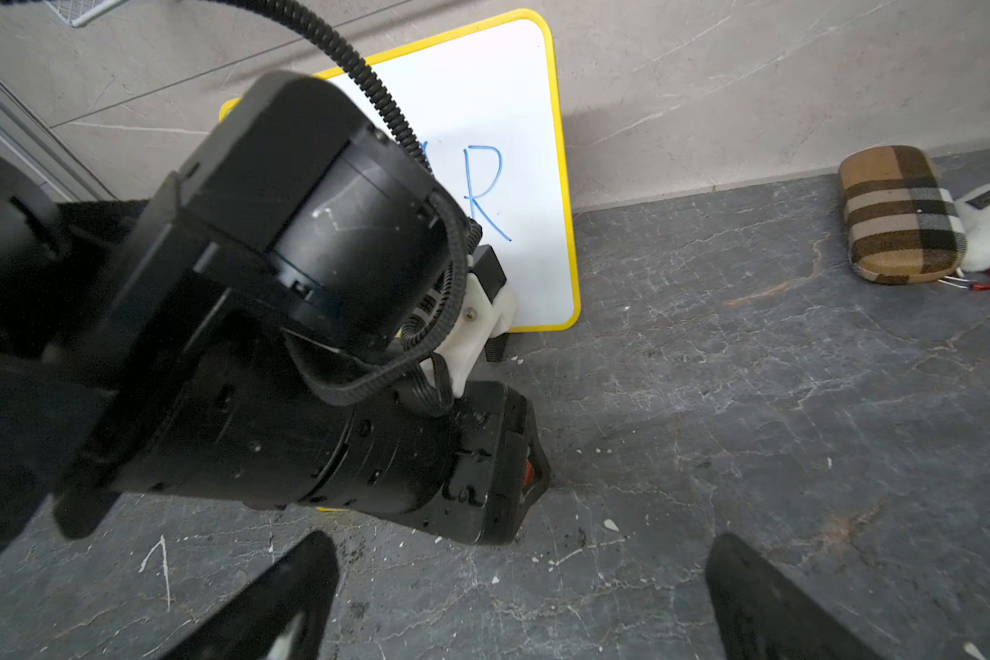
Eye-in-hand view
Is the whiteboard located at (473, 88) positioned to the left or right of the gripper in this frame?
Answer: left
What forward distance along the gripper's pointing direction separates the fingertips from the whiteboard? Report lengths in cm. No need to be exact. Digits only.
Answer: 25
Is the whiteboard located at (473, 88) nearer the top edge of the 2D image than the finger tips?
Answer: yes
